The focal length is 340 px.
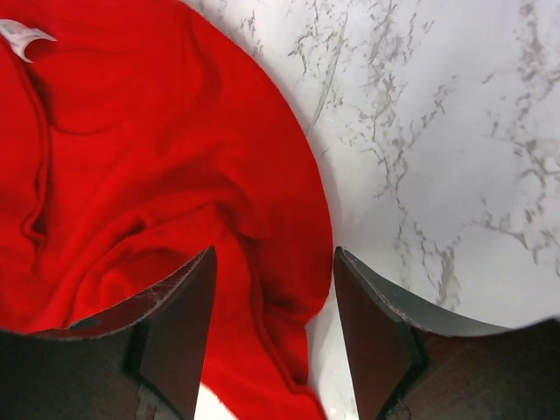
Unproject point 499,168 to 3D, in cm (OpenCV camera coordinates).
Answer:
(8.3, -1.6, 12.7)

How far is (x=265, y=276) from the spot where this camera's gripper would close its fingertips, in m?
0.021

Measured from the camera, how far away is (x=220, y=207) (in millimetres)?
163

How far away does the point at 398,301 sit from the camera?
0.089m

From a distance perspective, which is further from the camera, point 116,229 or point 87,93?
point 87,93

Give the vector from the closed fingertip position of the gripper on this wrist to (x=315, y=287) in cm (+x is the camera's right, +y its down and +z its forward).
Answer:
(1.9, 1.5, 1.2)

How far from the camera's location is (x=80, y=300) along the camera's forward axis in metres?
0.182

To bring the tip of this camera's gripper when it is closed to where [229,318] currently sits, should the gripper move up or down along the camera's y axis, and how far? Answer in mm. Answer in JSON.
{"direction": "down", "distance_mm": 32}

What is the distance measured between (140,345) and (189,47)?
0.457 ft

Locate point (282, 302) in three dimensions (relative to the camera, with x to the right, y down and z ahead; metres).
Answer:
(0.002, 0.045, 0.168)

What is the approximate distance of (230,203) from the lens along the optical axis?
0.163 meters

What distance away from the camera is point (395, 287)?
101mm

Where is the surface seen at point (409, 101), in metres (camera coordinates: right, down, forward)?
(0.052, -0.043, 0.135)

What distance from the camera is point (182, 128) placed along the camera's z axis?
0.168 m

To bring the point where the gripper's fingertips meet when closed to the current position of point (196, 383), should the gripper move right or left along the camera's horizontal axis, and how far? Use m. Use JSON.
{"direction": "left", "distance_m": 0.026}

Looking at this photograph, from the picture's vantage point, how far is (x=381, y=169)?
14.4 centimetres

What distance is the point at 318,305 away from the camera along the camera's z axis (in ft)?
0.533

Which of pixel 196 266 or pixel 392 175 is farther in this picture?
pixel 392 175

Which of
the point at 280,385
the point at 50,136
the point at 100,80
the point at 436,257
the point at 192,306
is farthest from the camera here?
the point at 50,136

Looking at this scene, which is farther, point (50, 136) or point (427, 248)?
point (50, 136)

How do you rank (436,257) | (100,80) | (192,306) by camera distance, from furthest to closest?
(100,80)
(436,257)
(192,306)

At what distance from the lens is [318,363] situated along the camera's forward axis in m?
0.175

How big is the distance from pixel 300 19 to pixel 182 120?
71mm

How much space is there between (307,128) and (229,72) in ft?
0.146

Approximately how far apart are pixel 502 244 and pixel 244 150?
0.114 meters

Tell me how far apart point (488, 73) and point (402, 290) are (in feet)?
0.284

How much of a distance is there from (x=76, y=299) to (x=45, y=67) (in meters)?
0.136
